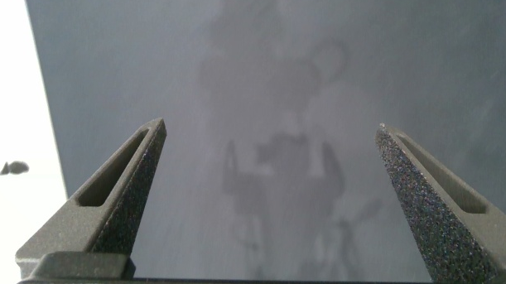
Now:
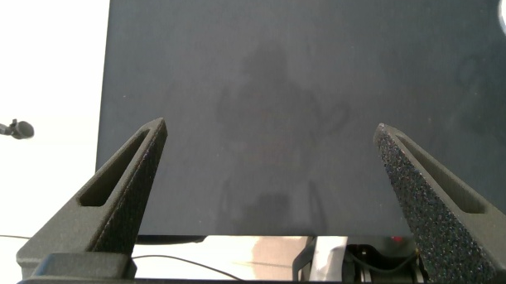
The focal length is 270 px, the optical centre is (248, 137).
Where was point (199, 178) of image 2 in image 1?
[190, 265]
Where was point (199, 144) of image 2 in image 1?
[181, 229]
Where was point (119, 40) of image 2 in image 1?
[62, 127]
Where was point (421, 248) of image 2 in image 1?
on the gripper
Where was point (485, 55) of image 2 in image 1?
[494, 66]
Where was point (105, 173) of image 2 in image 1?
on the gripper
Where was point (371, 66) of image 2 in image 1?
[356, 105]
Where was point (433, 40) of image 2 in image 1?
[427, 57]
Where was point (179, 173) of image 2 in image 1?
[167, 263]
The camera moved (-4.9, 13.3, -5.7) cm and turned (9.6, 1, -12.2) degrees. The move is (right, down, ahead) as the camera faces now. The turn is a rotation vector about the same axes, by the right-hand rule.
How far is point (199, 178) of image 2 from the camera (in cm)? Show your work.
Same point in image 1: (190, 265)
Lens distortion: small
With the camera's turn undone = (190, 265) rotated by (-9.6, -1, 12.2) degrees = (146, 308)
Parallax in y = 308 - 178 = 130 px
Pixels from centre = 308 - 137 = 171 px
Depth = (focal length * move down - pixels from centre * move ahead) / parallax = (270 * 13.3 - 171 * (-5.7)) / 130 = (3591 - (-974.7)) / 130 = 4565.7 / 130 = 35.1 cm
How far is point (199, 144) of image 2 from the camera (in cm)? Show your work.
Same point in image 1: (181, 229)
Lens distortion: small
With the camera's turn undone = (181, 229) rotated by (-9.6, -1, 12.2) degrees = (147, 265)
Parallax in y = 265 - 144 = 121 px
Pixels from centre = 265 - 137 = 128 px
Depth = (focal length * move down - pixels from centre * move ahead) / parallax = (270 * 13.3 - 128 * (-5.7)) / 121 = (3591 - (-729.6)) / 121 = 4320.6 / 121 = 35.7 cm
